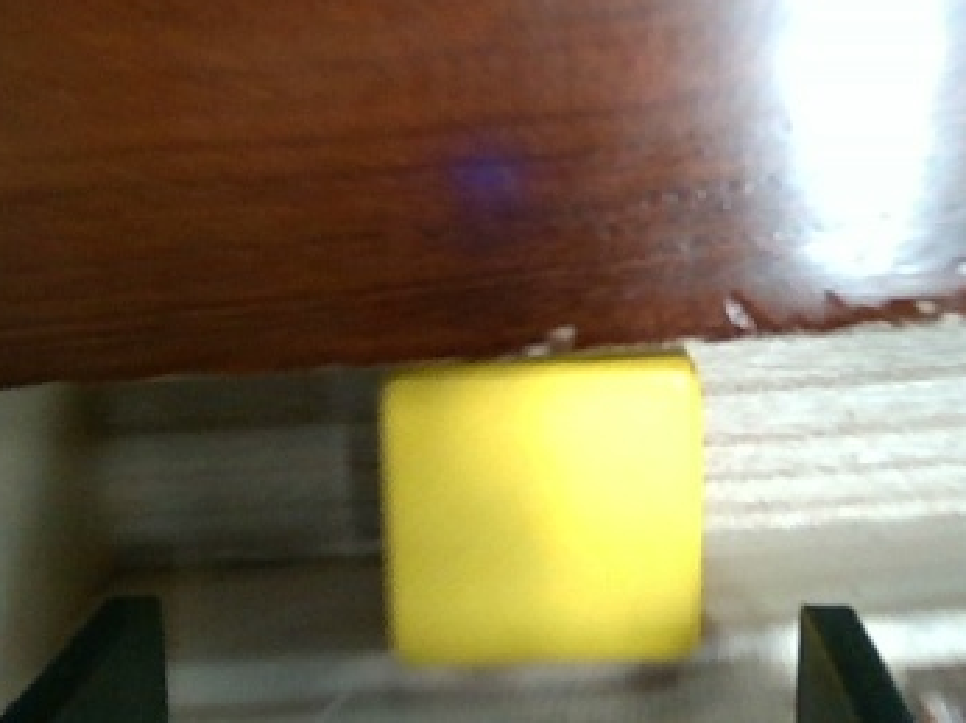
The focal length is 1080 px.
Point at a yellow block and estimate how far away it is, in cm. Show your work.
Location: (543, 509)
Edges: (380, 514), (704, 504)
Size in the image = √((704 − 380)² + (514 − 504)²) = 324 px
True size ≈ 5.1 cm
Distance = focal length × true size ÷ size in the image = 1080 × 5.1 ÷ 324 = 17.0 cm
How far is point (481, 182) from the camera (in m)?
0.122
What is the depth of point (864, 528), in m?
0.216
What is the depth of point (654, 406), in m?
0.167
